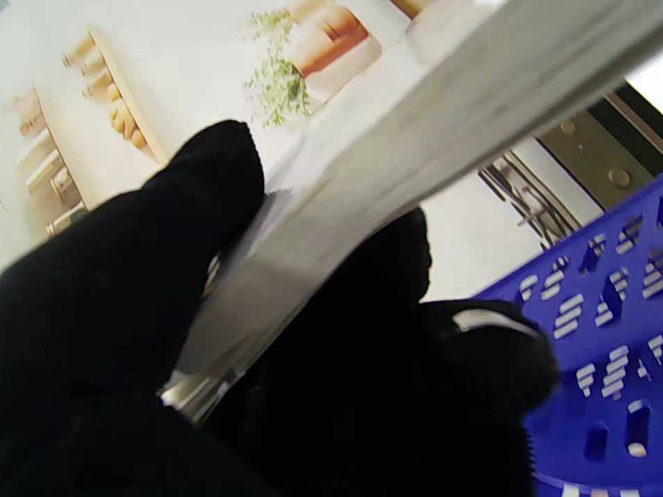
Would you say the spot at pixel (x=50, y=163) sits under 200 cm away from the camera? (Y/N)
Y

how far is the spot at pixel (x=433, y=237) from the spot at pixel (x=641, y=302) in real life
~37.8 cm

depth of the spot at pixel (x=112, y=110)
I'd estimate 76.9 cm.

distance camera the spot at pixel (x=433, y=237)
It's roughly 56.5 cm from the lens.

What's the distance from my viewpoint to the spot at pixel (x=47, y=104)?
It's 82.4 cm away.

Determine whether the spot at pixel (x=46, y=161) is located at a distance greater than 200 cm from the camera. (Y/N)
N

